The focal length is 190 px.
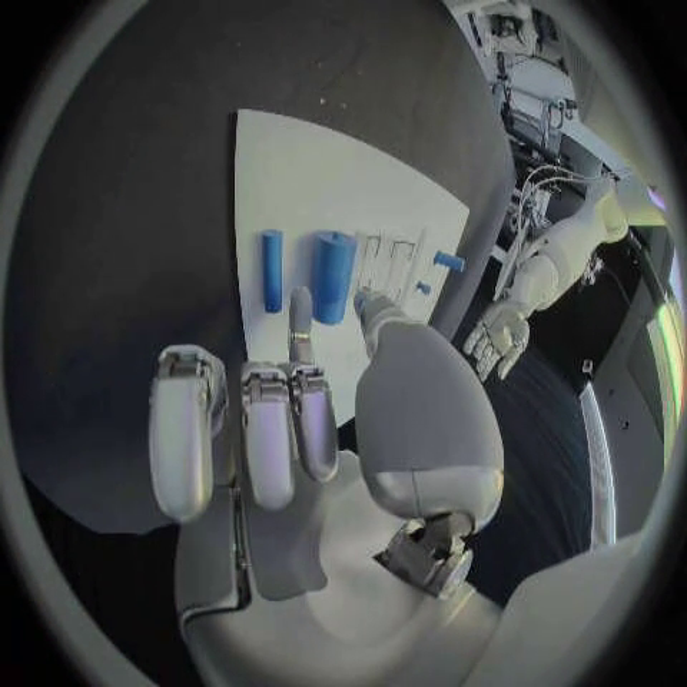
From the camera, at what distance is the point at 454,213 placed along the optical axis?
0.253 metres

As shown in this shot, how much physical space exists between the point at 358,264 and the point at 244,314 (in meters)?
0.106

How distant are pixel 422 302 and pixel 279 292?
0.885 ft

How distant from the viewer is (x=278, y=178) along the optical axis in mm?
97

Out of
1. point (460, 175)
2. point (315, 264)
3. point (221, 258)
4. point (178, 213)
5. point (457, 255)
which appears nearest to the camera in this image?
point (178, 213)

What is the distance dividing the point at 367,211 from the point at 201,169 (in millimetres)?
127

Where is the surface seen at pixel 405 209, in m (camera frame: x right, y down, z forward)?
(0.070, -0.111, 0.178)

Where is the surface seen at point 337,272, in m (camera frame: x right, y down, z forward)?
(-0.001, -0.039, 0.133)

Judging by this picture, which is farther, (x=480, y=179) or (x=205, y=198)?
(x=480, y=179)

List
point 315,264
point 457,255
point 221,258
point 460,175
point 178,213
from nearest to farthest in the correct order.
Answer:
point 178,213
point 221,258
point 315,264
point 460,175
point 457,255

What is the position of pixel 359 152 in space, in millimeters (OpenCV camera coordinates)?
(16, -112, 117)

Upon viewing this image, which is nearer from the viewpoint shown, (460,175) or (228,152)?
(228,152)

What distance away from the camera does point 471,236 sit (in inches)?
13.41

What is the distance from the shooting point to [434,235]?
23.9 cm

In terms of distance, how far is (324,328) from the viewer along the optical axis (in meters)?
0.191

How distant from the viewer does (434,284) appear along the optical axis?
1.032 feet

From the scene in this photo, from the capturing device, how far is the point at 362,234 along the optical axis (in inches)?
6.34

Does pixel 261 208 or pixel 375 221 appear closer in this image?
pixel 261 208

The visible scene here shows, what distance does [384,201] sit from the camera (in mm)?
156

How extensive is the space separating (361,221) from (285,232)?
69mm

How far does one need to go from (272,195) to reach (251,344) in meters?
0.090

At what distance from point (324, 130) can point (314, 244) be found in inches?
2.56

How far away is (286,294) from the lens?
14.5 centimetres
